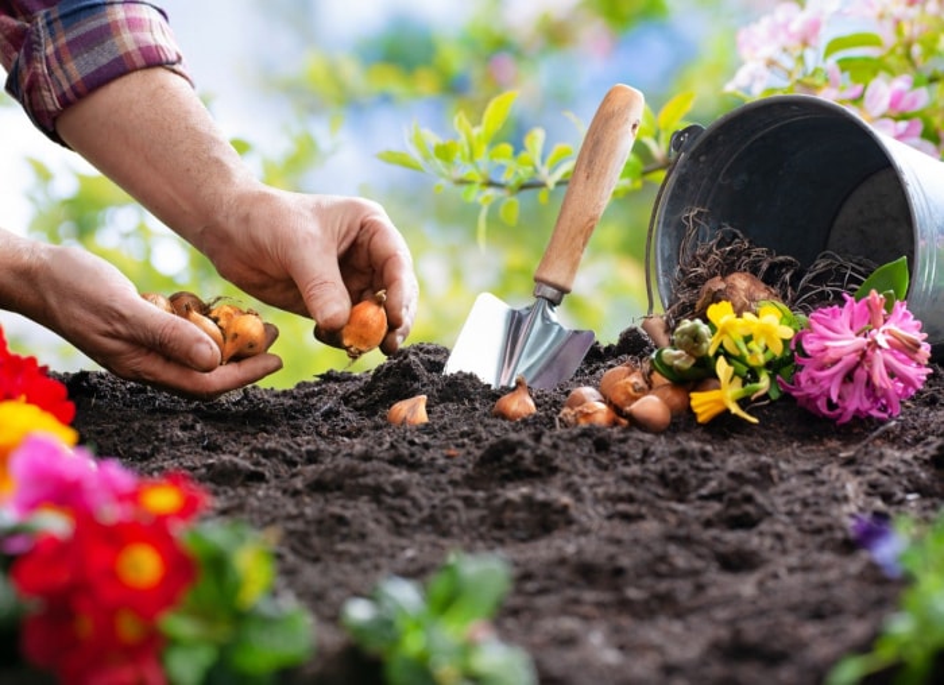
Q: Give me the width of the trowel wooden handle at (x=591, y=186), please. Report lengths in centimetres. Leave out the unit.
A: 2.9
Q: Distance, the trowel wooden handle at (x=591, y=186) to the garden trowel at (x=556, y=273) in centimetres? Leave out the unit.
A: 6.6
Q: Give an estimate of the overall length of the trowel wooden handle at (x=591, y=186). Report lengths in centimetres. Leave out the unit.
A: 15.7
